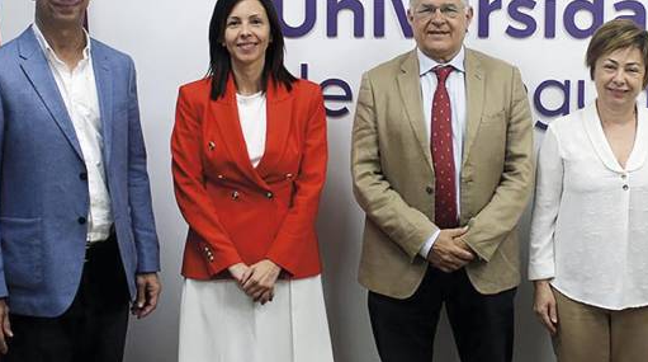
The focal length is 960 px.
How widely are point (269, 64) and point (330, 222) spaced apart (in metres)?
0.80

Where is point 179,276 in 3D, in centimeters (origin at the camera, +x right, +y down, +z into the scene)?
(-58, 38, 394)

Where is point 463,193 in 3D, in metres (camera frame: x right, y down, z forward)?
(0.48, 0.04, 3.27)

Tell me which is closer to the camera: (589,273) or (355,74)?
(589,273)

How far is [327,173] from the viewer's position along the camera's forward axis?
382cm

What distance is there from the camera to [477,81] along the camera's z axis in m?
3.33

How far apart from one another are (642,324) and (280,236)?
4.08 ft

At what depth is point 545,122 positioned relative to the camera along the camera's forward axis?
12.3 feet

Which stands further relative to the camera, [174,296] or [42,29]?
[174,296]

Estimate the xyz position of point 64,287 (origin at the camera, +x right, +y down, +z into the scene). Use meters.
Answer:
(-0.78, 0.32, 3.00)

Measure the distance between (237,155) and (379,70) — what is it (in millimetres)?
605

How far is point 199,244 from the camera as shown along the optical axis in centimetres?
330

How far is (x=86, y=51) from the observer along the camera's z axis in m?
3.09

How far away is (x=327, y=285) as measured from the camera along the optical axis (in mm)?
3894

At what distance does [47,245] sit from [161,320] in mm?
1065

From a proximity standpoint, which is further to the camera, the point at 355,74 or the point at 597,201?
the point at 355,74

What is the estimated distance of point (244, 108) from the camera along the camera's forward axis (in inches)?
129

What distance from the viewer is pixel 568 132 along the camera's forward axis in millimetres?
3212

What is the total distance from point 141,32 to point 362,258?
1.29m

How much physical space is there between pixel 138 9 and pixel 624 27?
73.8 inches

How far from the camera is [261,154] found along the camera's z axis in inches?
128
